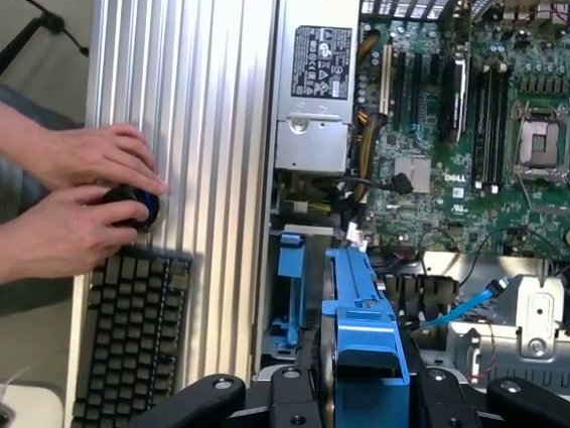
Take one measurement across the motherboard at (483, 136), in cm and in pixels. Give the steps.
Physical size ≈ 27.9 cm
Edges: (480, 242), (487, 20)
Apparent size = √((487 − 480)² + (242 − 20)²) = 222 px
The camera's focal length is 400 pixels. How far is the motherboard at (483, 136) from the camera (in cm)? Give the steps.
Depth = focal length × physical size / apparent size = 400 × 27.9 / 222 = 50.3 cm
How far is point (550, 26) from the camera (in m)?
0.48
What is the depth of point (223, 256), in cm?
52.7
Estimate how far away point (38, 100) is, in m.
1.38
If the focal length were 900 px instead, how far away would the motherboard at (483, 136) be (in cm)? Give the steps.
Depth = focal length × physical size / apparent size = 900 × 27.9 / 222 = 113.1 cm
